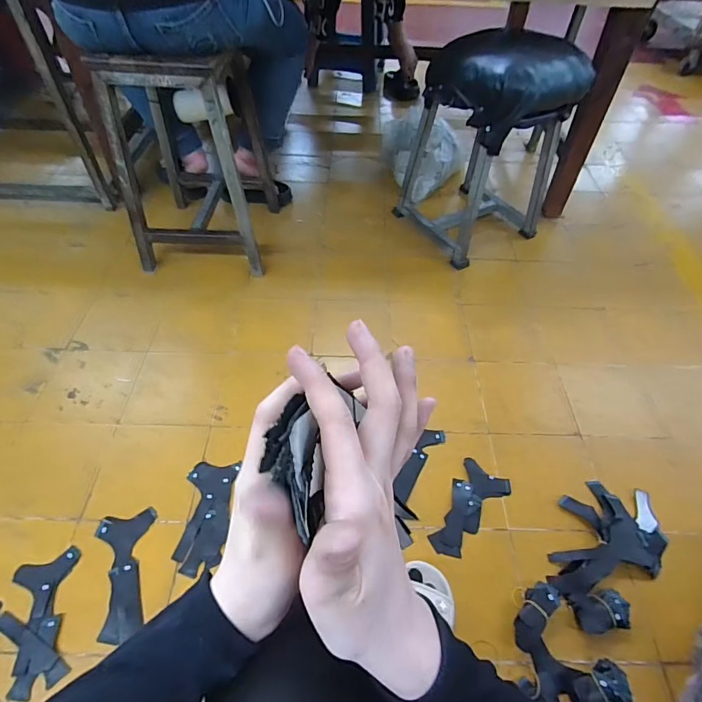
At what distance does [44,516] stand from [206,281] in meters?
0.648

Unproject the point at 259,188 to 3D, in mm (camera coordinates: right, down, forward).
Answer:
(-285, -502, 1318)

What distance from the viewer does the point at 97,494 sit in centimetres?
80.6

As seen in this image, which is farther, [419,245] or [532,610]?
[419,245]

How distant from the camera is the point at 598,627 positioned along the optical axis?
677mm

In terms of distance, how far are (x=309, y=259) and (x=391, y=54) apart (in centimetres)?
118.7

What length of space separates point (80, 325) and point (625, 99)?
8.287 ft

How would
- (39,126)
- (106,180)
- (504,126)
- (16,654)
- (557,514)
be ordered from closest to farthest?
(16,654)
(557,514)
(504,126)
(106,180)
(39,126)

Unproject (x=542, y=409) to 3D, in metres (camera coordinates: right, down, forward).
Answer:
(0.422, 0.129, 0.934)

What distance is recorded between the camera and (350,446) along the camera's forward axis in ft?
0.669

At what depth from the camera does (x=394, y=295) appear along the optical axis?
1149 mm

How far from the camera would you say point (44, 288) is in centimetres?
113.2

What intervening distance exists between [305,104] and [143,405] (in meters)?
1.601

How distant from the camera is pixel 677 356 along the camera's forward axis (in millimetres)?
1019

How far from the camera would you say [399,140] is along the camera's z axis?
1.440 m

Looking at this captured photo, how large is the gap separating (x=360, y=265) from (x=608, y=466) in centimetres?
77.3

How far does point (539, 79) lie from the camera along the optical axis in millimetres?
909

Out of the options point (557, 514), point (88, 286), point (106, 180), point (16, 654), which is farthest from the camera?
point (106, 180)

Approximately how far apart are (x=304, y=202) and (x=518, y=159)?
899mm

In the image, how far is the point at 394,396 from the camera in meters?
0.220

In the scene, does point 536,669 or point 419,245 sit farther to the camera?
point 419,245

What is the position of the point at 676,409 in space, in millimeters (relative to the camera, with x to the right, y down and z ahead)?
(755, 135, 988)

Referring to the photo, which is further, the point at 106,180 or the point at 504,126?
the point at 106,180
